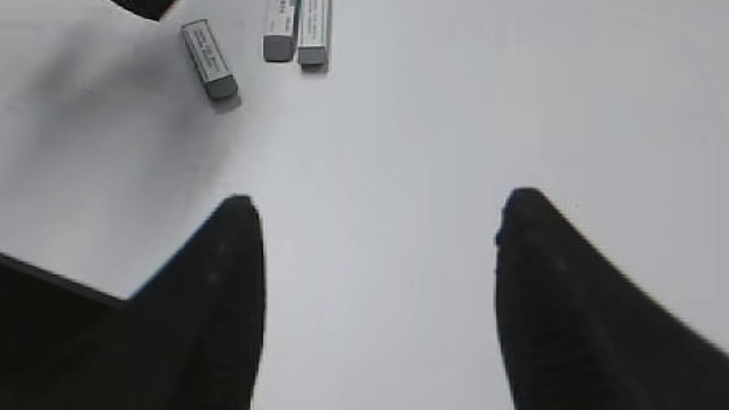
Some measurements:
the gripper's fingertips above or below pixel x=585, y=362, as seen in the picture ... above
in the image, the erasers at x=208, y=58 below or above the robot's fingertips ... above
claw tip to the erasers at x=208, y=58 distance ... 316 millimetres
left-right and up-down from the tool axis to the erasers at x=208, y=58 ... left 89 millimetres and down 84 millimetres
